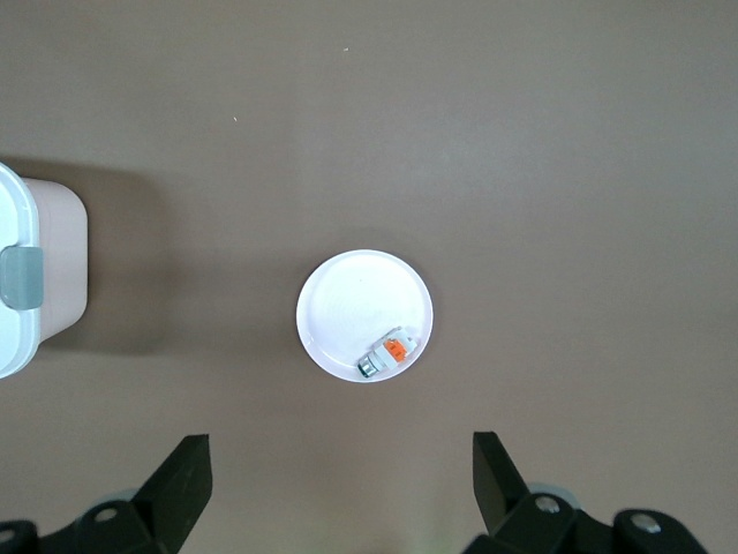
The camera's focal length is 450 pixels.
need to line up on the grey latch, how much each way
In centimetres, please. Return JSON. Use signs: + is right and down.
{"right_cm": -33.4, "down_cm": -4.4}
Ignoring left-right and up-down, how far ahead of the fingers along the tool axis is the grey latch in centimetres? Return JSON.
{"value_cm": 28.5}
